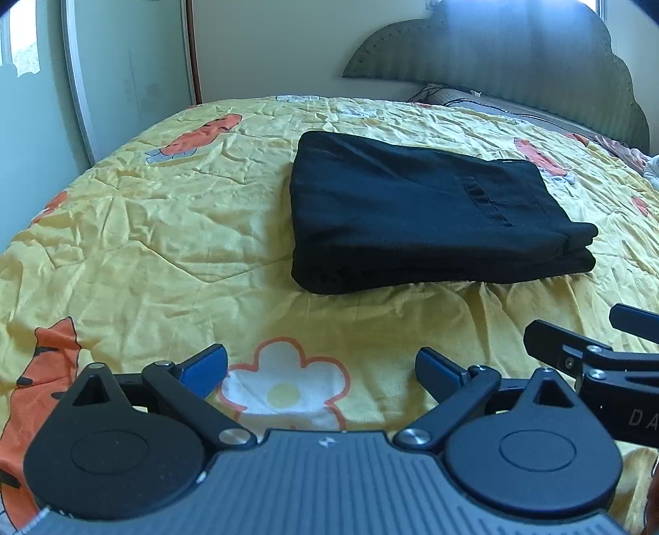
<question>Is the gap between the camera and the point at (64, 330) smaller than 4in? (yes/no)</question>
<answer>No</answer>
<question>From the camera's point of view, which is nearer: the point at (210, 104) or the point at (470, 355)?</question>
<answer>The point at (470, 355)</answer>
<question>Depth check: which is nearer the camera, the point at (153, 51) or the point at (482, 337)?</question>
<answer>The point at (482, 337)</answer>
